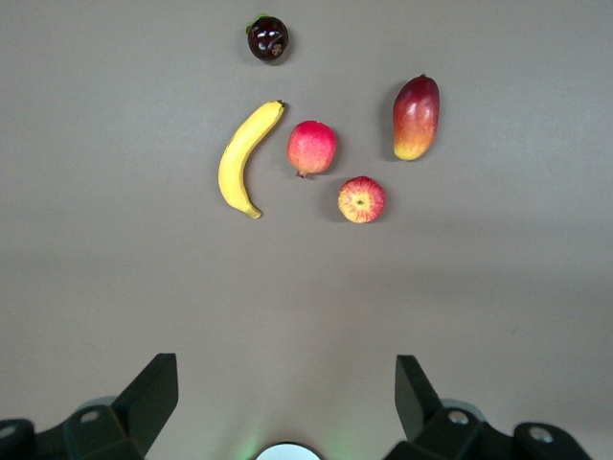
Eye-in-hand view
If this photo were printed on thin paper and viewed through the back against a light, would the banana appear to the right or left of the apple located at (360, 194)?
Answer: right
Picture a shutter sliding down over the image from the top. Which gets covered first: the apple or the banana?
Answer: the banana
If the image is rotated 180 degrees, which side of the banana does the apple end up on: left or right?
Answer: left
